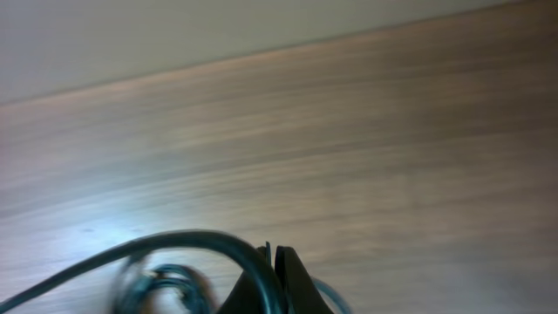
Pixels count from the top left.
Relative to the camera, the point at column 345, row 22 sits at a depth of 0.508 m.
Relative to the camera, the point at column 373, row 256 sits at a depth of 0.364 m.
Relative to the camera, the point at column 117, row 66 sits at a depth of 0.531 m.
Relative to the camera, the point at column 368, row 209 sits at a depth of 0.390 m.
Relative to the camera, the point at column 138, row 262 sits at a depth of 0.399 m.
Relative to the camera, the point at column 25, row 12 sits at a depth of 0.423 m.
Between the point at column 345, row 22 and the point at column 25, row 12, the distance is 0.510 m.
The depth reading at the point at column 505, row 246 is 0.349 m.
